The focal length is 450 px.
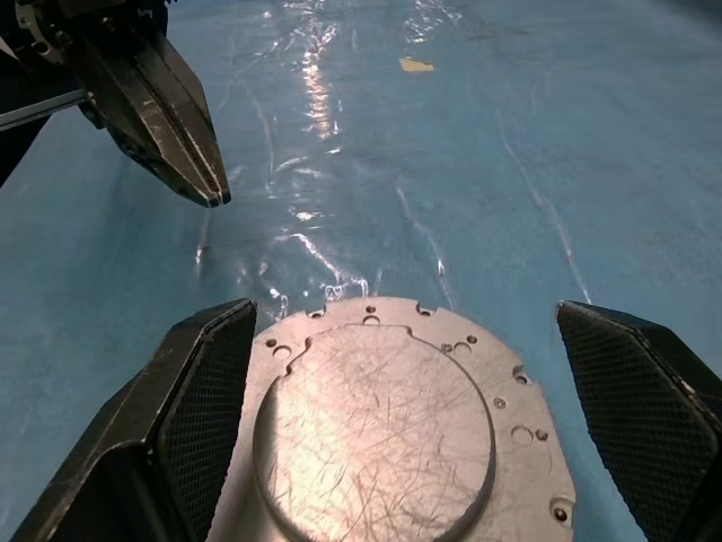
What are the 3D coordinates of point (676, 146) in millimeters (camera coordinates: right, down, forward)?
(196, -78, 271)

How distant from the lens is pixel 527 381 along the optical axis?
0.112m

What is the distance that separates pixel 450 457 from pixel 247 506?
4.3 cm

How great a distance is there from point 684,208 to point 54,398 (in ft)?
0.993

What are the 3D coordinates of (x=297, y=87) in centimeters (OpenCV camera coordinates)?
(-4.6, -14.4, 34.2)

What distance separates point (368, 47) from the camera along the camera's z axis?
1.283 feet

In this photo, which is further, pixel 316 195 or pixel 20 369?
pixel 316 195

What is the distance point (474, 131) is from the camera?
288mm

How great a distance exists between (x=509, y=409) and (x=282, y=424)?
0.054 metres

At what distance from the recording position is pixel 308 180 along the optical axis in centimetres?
25.6

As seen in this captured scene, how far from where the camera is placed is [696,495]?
0.062 m

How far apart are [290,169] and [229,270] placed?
8.4cm

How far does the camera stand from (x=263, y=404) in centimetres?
10.5

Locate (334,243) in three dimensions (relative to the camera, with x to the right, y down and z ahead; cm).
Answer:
(-1.1, -1.5, 21.9)

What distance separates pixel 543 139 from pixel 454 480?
0.813 feet

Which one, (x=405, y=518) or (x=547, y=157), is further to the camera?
(x=547, y=157)

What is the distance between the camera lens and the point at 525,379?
0.113 metres

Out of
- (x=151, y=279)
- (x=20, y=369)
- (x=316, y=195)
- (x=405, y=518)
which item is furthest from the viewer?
(x=316, y=195)

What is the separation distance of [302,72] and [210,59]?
9.3 centimetres

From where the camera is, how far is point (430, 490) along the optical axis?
8.8cm

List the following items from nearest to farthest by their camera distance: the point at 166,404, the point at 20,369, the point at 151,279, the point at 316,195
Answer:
1. the point at 166,404
2. the point at 20,369
3. the point at 151,279
4. the point at 316,195

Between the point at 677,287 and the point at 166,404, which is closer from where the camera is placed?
the point at 166,404

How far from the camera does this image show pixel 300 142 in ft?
0.932
